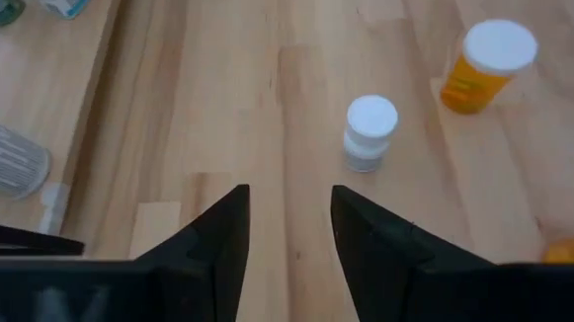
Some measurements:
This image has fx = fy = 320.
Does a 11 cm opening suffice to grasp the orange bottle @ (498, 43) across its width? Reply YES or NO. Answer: YES
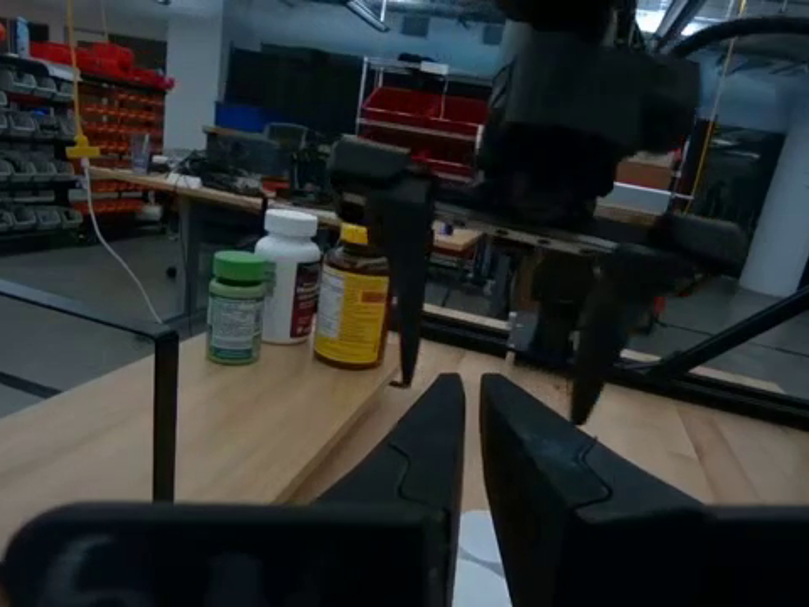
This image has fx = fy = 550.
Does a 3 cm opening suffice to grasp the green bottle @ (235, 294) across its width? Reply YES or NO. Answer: NO
